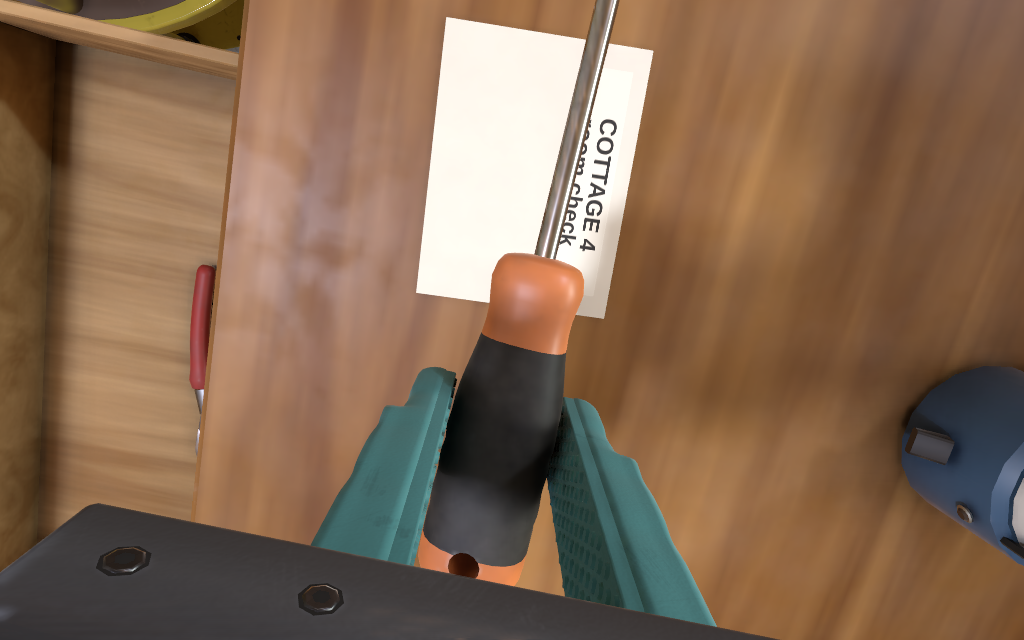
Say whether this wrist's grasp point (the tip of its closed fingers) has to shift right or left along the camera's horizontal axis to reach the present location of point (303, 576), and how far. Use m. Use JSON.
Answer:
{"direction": "left", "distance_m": 0.020}

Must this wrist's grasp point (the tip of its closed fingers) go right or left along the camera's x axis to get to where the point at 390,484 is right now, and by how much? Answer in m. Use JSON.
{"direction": "left", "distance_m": 0.019}

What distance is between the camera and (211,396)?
282 millimetres

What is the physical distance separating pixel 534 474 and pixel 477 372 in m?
0.032

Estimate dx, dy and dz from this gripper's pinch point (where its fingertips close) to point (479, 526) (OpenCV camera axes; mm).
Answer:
(-6, 26, -24)

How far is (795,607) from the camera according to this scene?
1.035 ft

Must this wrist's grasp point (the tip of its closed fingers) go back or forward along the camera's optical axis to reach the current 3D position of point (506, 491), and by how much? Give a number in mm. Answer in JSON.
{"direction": "back", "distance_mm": 26}

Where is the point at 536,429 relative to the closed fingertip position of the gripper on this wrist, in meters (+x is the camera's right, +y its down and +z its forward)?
(0.010, -0.002, -0.028)

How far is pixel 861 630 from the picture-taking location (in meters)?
0.320

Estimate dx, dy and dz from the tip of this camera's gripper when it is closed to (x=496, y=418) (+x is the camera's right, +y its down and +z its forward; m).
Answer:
(-0.001, -0.005, -0.028)

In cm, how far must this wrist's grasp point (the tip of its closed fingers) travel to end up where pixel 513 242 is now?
10.7

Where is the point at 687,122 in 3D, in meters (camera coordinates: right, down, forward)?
(0.078, -0.088, 0.257)

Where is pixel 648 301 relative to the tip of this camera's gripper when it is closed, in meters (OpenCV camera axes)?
(0.069, -0.040, 0.092)

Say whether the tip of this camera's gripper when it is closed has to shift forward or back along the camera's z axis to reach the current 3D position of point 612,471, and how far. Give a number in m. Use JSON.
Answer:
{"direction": "back", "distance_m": 0.048}

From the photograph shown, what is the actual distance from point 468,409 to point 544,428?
21 millimetres

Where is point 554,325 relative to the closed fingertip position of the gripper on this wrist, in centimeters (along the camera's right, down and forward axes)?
(1.5, -3.0, -2.9)

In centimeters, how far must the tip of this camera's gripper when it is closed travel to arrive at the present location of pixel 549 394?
3.2

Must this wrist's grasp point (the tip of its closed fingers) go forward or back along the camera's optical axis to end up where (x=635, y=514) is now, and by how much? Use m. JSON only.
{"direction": "back", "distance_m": 0.065}

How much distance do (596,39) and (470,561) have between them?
151 mm

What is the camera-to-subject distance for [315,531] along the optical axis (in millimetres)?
300
